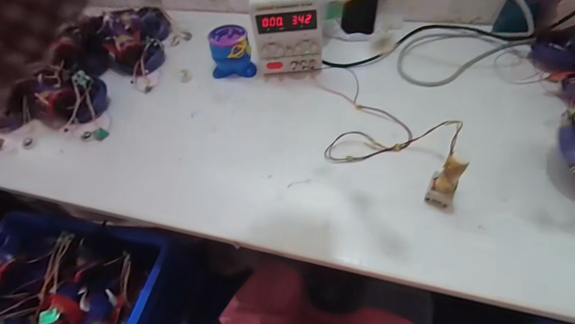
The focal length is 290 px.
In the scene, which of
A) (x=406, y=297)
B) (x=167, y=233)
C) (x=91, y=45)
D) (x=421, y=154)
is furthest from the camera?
(x=91, y=45)

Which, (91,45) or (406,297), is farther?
(91,45)

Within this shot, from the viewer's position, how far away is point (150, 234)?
0.580 metres

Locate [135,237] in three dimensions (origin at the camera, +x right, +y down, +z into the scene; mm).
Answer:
(-297, 148, 570)

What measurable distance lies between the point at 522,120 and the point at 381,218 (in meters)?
0.299

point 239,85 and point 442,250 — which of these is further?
point 239,85

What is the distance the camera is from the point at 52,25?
142 mm

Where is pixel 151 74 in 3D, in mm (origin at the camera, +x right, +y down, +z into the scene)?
(-299, -193, 645)

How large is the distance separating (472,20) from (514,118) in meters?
0.295

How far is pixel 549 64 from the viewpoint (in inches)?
21.69

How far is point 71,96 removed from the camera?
1.922 ft

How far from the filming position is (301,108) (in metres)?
0.573

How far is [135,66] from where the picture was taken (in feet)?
2.099

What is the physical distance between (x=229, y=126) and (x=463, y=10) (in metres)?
0.572

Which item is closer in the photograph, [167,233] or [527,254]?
[527,254]

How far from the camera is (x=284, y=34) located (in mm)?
549

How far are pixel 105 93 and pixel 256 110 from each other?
1.060 feet

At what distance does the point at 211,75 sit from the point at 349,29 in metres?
0.330

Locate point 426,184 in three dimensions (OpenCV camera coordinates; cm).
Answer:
(20.7, 3.4, 43.4)

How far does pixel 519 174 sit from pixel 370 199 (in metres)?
0.226

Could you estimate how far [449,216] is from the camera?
1.357ft

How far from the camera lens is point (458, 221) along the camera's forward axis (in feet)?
1.342

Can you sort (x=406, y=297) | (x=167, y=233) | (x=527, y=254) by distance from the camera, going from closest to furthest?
(x=527, y=254) → (x=406, y=297) → (x=167, y=233)
